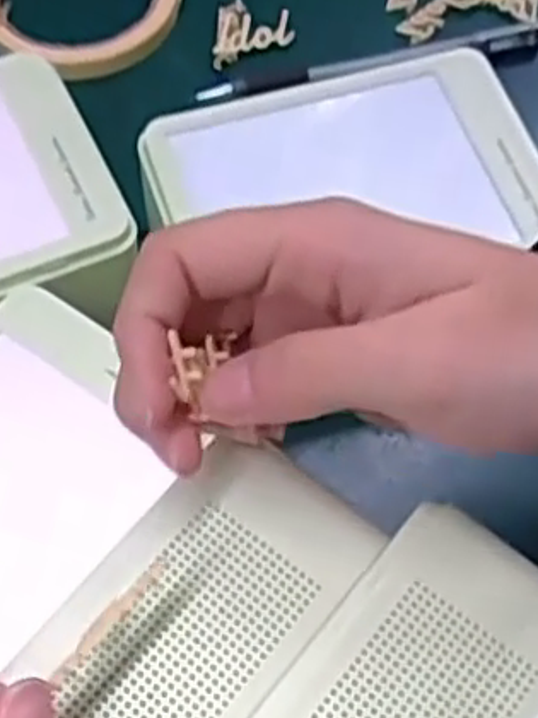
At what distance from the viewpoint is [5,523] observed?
12.62 inches

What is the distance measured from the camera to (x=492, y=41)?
0.496 meters

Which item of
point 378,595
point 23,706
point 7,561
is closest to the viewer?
point 23,706

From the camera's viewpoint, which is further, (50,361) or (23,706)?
(50,361)

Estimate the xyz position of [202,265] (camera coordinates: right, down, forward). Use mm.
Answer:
(-15, -20, 230)

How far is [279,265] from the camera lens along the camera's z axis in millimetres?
228

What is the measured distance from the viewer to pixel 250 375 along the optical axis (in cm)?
23.4

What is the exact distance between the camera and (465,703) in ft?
0.797

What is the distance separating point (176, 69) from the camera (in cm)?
47.8

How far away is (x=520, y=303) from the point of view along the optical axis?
222 mm

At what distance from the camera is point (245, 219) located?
0.230m

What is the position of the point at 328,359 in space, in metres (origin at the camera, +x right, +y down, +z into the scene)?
(0.013, 0.001, 0.225)

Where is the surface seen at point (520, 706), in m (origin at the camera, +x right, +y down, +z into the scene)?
(0.060, 0.083, 0.243)

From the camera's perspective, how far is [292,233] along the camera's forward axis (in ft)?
0.743

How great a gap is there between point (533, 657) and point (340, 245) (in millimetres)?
110

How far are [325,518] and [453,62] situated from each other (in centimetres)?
22.5

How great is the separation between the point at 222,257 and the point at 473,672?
11.5 centimetres

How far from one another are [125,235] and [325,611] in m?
0.177

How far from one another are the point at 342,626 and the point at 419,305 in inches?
3.25

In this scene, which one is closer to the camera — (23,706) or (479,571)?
(23,706)

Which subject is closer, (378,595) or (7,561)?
(378,595)

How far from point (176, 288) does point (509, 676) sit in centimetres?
12.2

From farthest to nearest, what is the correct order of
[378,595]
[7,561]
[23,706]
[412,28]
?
[412,28]
[7,561]
[378,595]
[23,706]
